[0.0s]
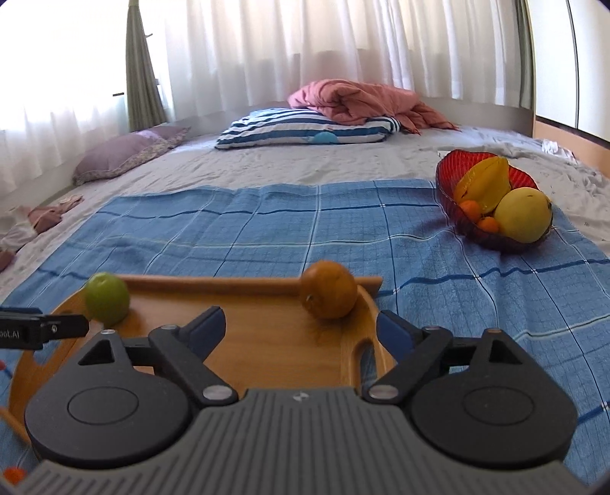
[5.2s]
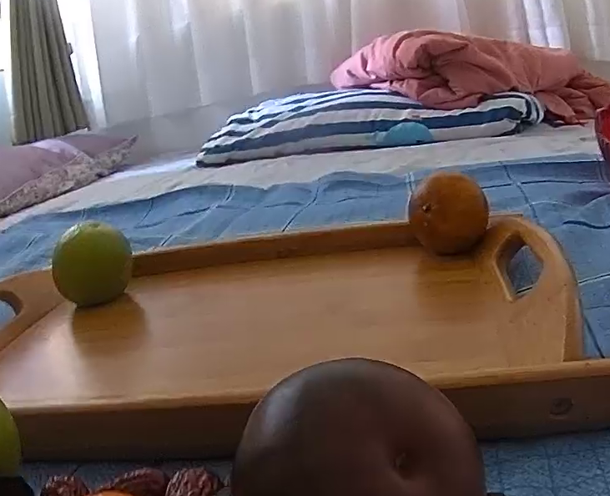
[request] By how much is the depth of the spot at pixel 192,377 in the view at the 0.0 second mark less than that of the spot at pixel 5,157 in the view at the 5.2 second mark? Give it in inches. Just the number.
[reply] 54.6
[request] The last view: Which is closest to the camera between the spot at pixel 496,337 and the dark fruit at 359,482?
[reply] dark fruit at 359,482
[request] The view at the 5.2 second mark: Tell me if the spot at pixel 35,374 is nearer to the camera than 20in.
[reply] yes
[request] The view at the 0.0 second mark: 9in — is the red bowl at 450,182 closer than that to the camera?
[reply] no
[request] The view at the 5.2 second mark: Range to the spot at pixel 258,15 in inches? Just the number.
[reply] 68.7
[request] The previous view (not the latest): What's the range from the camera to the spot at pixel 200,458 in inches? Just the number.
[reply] 1.4
